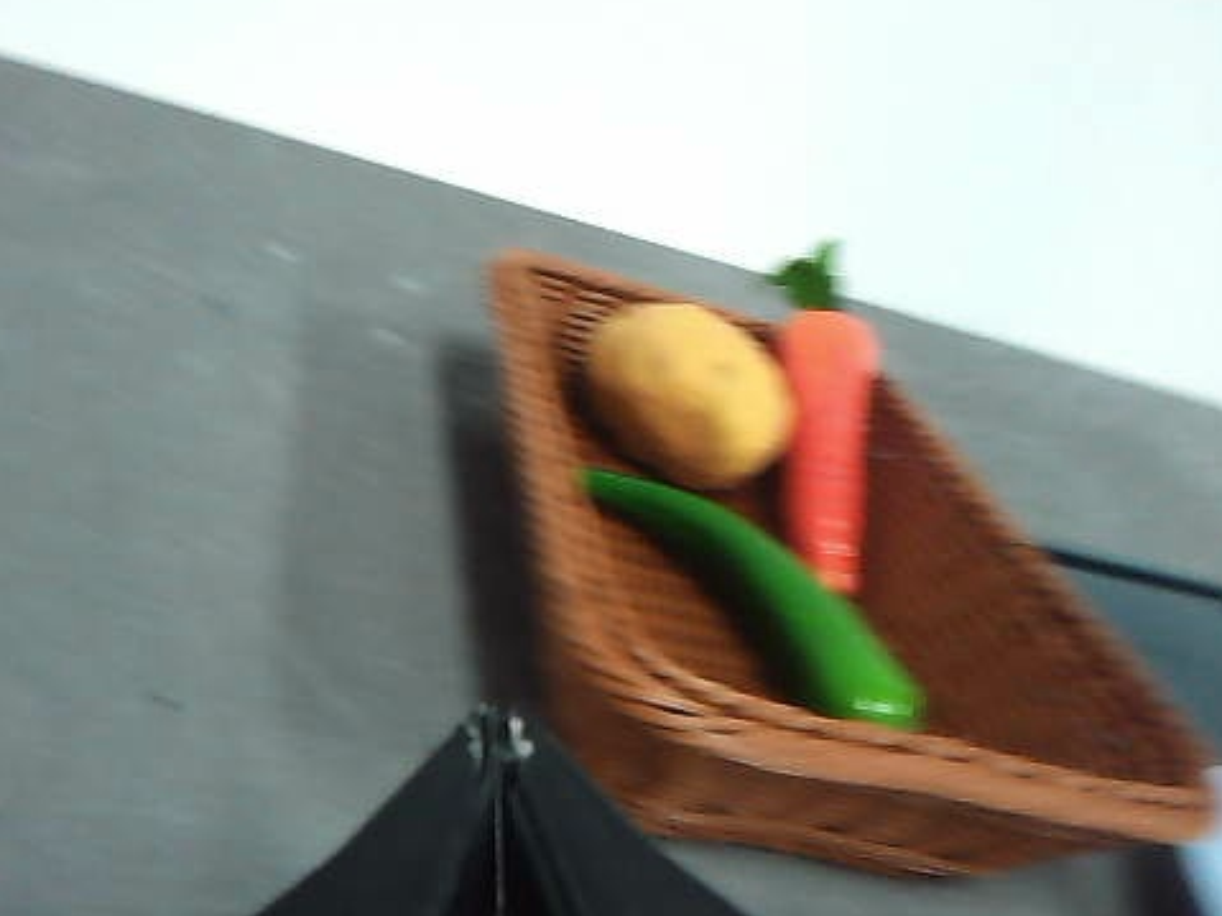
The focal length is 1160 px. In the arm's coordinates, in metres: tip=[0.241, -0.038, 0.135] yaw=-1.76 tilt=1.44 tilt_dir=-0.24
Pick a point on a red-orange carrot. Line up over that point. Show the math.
Red-orange carrot: at (832, 427)
Going straight down, the gripper lands: below the picture
Gap right in the picture ≈ 0.156 m
Gap up in the picture ≈ 0.320 m
Picture right, in the arm's axes = (cos(yaw), sin(yaw)) = (cos(-1.76), sin(-1.76)) = (-0.188, -0.982)
Picture up, in the arm's axes = (-sin(yaw), cos(yaw)) = (0.982, -0.188)
Move = gap right × picture right + gap up × picture up = 0.156 × (-0.188, -0.982) + 0.320 × (0.982, -0.188) = (0.285, -0.213) m
New position = tip + move = (0.241, -0.038) + (0.285, -0.213) = (0.526, -0.251) m
Length of the move = √(0.285² + (-0.213)²) = 0.356 m
Lined up already (within 0.02 m)? 0.356 ≥ 0.02, so no
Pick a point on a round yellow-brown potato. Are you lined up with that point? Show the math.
Round yellow-brown potato: at (687, 389)
Going straight down, the gripper lands: below the picture
Gap right in the picture ≈ 0.092 m
Gap up in the picture ≈ 0.307 m
Picture right, in the arm's axes = (cos(yaw), sin(yaw)) = (cos(-1.76), sin(-1.76)) = (-0.188, -0.982)
Picture up, in the arm's axes = (-sin(yaw), cos(yaw)) = (0.982, -0.188)
Move = gap right × picture right + gap up × picture up = 0.092 × (-0.188, -0.982) + 0.307 × (0.982, -0.188) = (0.284, -0.148) m
New position = tip + move = (0.241, -0.038) + (0.284, -0.148) = (0.525, -0.186) m
Length of the move = √(0.284² + (-0.148)²) = 0.320 m
Lined up (within 0.02 m)? 0.320 ≥ 0.02, so no
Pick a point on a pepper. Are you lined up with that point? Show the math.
Pepper: at (758, 588)
Going straight down, the gripper lands: below the picture
Gap right in the picture ≈ 0.117 m
Gap up in the picture ≈ 0.223 m
Picture right, in the arm's axes = (cos(yaw), sin(yaw)) = (cos(-1.76), sin(-1.76)) = (-0.188, -0.982)
Picture up, in the arm's axes = (-sin(yaw), cos(yaw)) = (0.982, -0.188)
Move = gap right × picture right + gap up × picture up = 0.117 × (-0.188, -0.982) + 0.223 × (0.982, -0.188) = (0.197, -0.157) m
New position = tip + move = (0.241, -0.038) + (0.197, -0.157) = (0.438, -0.195) m
Length of the move = √(0.197² + (-0.157)²) = 0.252 m
Lined up (within 0.02 m)? 0.252 ≥ 0.02, so no
